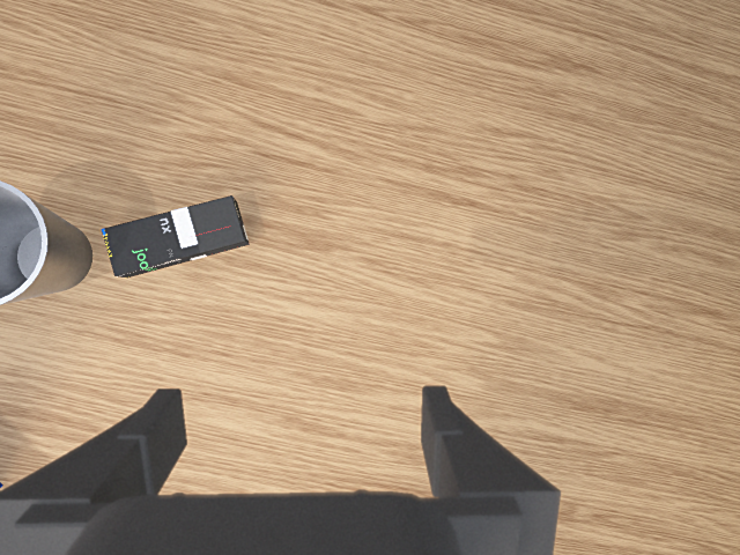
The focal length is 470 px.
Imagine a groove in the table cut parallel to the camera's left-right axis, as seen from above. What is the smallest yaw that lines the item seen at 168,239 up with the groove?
17°.

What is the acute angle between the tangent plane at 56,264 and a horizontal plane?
82°.

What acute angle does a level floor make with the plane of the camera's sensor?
8°.

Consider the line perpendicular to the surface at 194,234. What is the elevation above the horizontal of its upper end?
90°.

